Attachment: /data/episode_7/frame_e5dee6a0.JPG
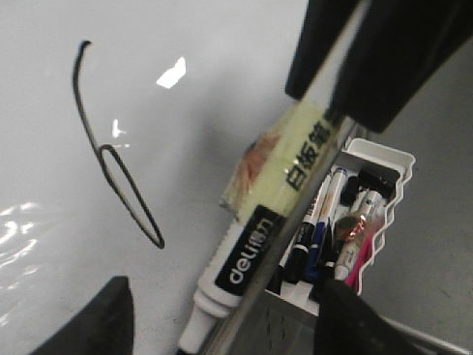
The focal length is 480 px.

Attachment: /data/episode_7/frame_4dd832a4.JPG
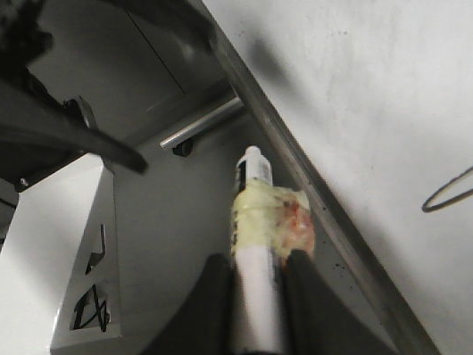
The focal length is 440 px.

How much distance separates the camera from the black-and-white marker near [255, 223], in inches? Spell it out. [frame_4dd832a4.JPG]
Five inches.
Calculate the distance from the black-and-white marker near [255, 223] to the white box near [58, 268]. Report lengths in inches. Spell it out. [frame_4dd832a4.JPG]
Seventeen inches.
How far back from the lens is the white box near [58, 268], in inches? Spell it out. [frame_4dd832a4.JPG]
Twenty inches.
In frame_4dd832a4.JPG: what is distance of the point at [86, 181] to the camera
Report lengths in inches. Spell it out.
Nineteen inches.
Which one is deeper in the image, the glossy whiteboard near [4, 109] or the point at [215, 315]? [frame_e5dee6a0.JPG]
The glossy whiteboard near [4, 109].
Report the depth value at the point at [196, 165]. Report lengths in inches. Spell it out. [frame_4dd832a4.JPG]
Fifty-six inches.
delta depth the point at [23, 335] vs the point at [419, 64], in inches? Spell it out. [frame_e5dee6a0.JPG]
Two inches.
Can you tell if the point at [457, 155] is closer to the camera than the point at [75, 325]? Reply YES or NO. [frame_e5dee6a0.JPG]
NO.
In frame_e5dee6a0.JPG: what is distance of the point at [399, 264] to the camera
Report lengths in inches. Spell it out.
Fifty-one inches.
